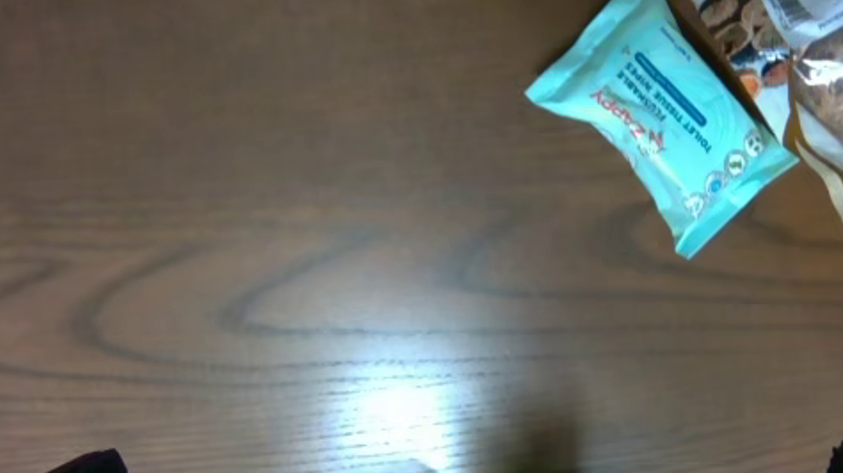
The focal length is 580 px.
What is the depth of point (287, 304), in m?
0.352
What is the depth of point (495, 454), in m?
0.367
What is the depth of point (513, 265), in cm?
34.2
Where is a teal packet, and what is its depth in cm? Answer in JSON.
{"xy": [632, 80], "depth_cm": 28.6}
